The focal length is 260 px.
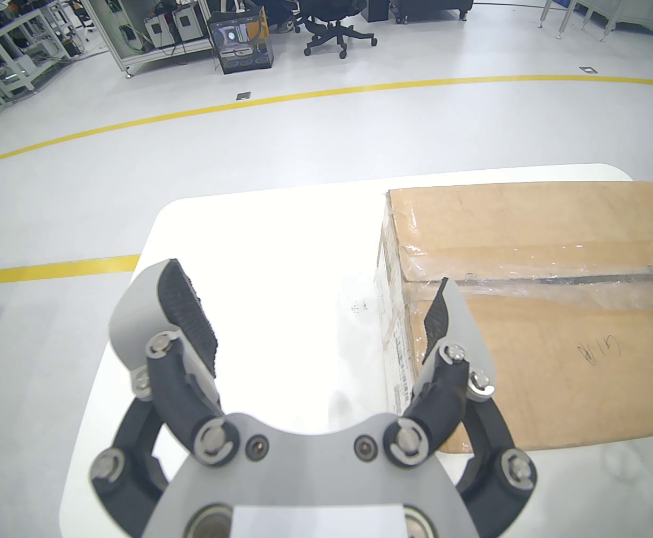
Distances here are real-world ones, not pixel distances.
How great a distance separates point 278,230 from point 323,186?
0.14 m

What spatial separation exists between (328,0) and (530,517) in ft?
10.19

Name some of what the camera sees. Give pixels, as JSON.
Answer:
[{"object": "box", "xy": [542, 326]}]

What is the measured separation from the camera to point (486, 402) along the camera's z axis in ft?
0.27

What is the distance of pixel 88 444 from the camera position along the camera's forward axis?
31.2 centimetres

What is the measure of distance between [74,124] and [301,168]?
2.36m

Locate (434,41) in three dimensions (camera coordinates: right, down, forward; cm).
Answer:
(100.4, -210.0, 225.2)

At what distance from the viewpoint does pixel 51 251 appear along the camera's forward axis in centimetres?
132.5

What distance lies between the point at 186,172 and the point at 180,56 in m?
2.11

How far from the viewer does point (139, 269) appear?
0.46m

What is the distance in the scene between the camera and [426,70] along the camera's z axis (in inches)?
77.64

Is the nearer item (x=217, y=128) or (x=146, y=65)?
(x=217, y=128)

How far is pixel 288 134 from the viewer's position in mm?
1669

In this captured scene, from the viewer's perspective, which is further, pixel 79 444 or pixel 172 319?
pixel 79 444

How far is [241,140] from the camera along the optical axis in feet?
5.51

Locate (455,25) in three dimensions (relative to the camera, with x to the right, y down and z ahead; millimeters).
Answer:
(1321, -2494, 2452)

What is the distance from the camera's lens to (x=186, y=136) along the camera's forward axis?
1764 mm

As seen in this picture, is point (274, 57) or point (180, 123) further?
point (274, 57)
